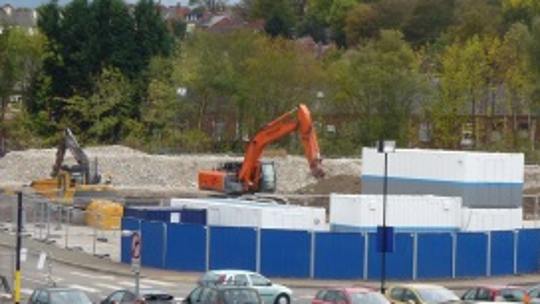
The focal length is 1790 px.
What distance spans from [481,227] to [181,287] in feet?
55.6

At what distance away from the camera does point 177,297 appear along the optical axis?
62.7 metres

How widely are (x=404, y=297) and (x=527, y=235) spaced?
2123cm

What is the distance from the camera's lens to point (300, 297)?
65786mm

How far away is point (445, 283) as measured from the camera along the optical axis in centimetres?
7198

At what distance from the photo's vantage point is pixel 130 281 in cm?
6993

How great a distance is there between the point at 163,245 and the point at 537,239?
16.0 meters

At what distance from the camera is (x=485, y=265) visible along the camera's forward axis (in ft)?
245

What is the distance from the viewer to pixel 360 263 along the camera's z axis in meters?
72.6

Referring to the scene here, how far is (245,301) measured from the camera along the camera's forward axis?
176 feet

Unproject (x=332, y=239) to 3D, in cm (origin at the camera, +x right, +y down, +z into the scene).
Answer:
(254, 354, 7259)

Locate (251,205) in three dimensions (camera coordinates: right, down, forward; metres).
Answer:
(-0.81, 2.31, 77.35)

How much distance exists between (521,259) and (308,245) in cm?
986

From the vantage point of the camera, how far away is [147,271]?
73936 millimetres

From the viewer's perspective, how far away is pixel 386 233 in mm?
61057

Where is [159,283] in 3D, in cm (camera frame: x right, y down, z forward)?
(-427, 507, 6929)
